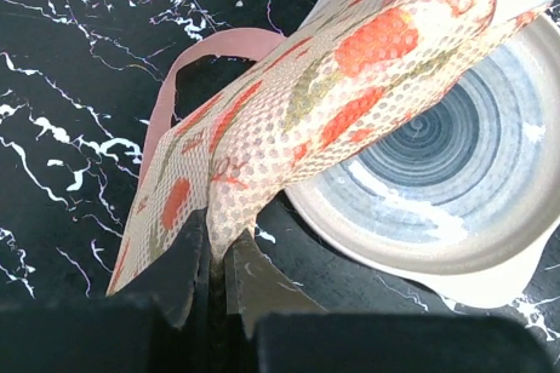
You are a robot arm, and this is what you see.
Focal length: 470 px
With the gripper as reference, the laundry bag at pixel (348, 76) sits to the right.
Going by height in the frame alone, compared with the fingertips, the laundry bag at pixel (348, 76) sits higher.
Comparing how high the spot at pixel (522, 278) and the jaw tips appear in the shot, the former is lower.
